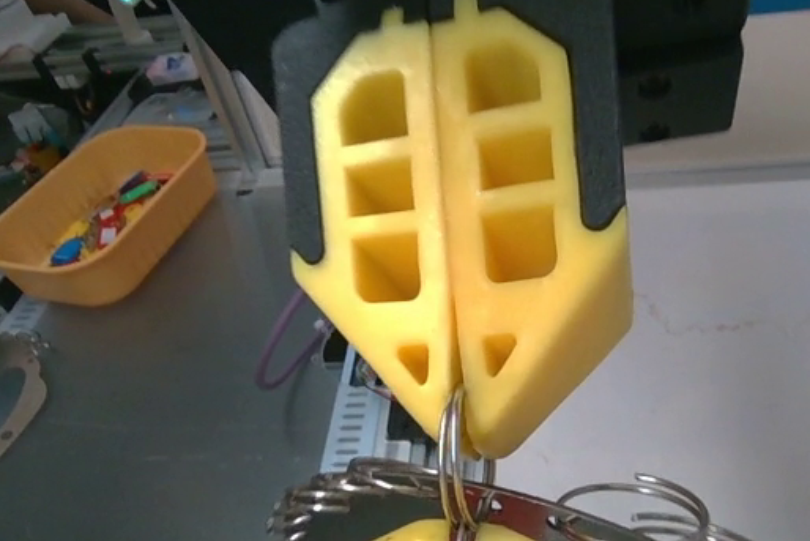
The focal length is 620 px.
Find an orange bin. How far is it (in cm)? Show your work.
Pixel: (16, 245)
Endpoints: (24, 291), (199, 132)
Size in pixels = sqrt((199 - 24)**2 + (291 - 132)**2) = 236 px
True size ~ 25.0 cm
Depth = focal length * true size / size in pixels = 620 * 25.0 / 236 = 65.7 cm
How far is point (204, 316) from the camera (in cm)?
59.8
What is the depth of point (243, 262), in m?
0.645
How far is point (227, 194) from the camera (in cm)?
73.1
